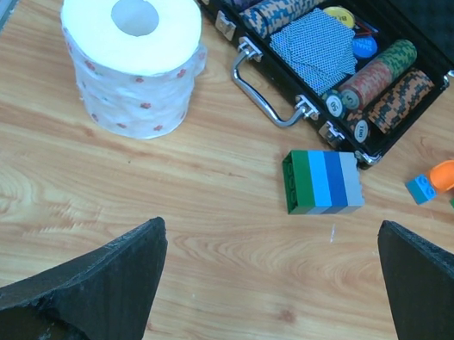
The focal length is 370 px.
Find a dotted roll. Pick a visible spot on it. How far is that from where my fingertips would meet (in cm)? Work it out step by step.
Where the fingertips would meet: at (271, 227), depth ≈ 14.9 cm
Dotted roll: at (371, 81), depth ≈ 45.1 cm
Ahead = object depth − fingertip depth = 45.1 − 14.9 = 30.2 cm
Right of the fingertips ≈ 11.8 cm
Down from the fingertips ≈ -14.2 cm
Straight-line distance = √(ahead² + right² + down²) = √(30.2² + 11.8² + (-14.2)²) = 35.4 cm
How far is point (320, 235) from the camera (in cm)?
41.1
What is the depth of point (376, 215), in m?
0.44
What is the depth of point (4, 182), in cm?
33.3
